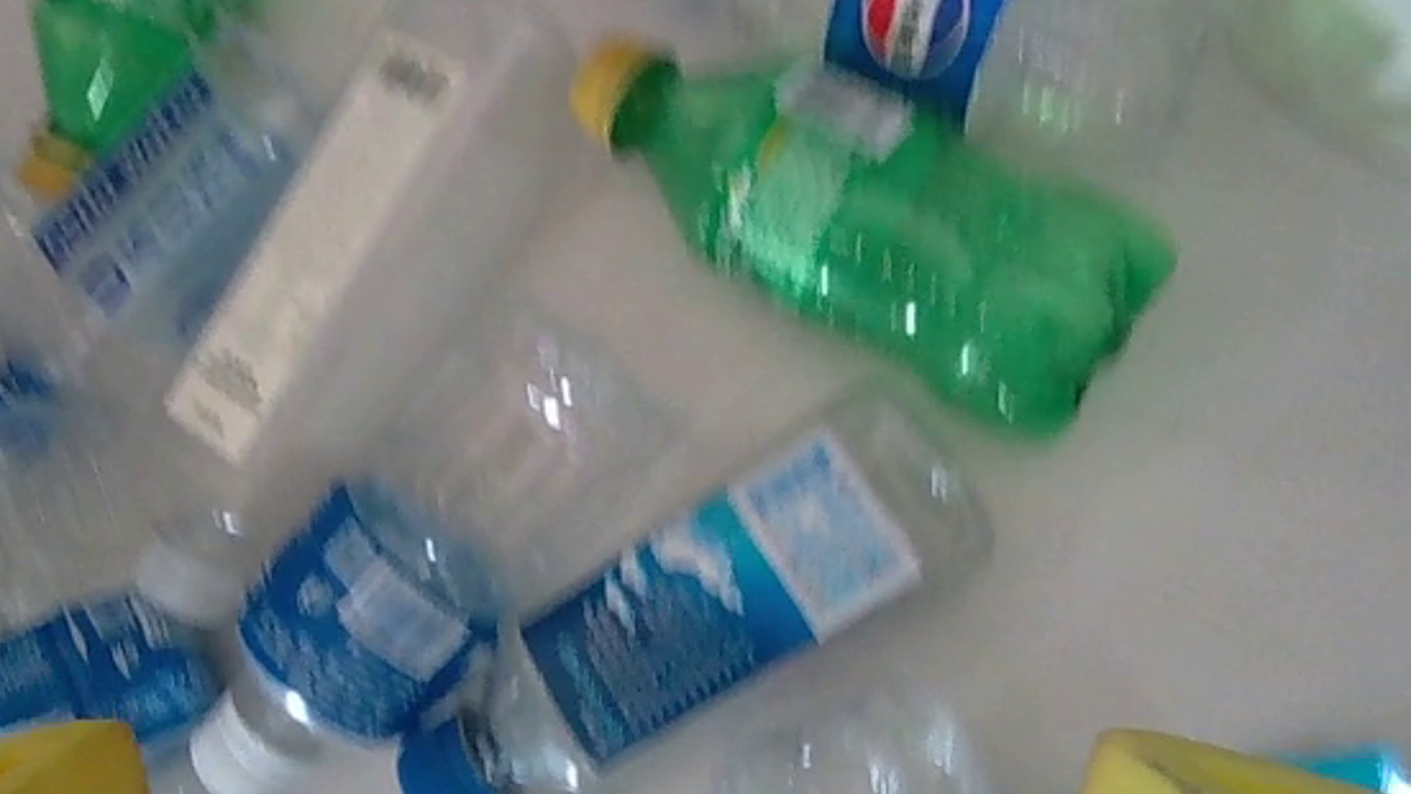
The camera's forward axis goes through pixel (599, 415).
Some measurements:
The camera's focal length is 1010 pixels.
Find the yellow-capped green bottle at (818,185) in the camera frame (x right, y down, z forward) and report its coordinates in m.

(0.052, -0.054, 0.237)

